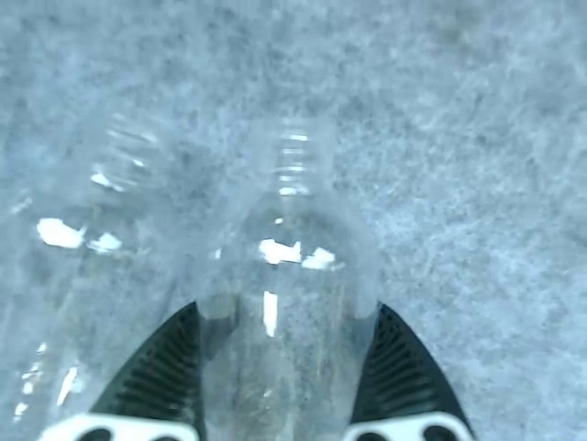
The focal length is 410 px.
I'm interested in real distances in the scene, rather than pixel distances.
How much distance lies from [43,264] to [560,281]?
144 millimetres

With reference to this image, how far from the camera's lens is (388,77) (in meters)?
0.100

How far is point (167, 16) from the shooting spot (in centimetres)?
9.7

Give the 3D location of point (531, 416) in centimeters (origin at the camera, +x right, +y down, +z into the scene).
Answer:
(7.0, 6.0, 12.7)

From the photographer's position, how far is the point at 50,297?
12.0cm

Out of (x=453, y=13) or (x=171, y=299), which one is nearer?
(x=453, y=13)

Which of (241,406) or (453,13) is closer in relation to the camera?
(453,13)

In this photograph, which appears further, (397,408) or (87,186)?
(87,186)

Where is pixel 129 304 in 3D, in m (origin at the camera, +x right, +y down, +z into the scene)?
(-0.050, 0.024, 0.120)

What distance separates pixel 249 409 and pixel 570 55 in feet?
0.403

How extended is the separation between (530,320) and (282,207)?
0.256ft

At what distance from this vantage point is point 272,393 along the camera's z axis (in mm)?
116

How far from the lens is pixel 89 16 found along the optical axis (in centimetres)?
9.7

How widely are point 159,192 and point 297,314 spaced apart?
0.160ft

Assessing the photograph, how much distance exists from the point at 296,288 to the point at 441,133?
0.176 ft

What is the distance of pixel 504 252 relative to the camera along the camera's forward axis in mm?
112

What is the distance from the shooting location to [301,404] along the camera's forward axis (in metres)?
0.117

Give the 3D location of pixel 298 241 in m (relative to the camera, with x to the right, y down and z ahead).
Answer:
(-0.001, 0.005, 0.104)

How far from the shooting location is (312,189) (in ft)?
0.332

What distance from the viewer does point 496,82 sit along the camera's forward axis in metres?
0.100
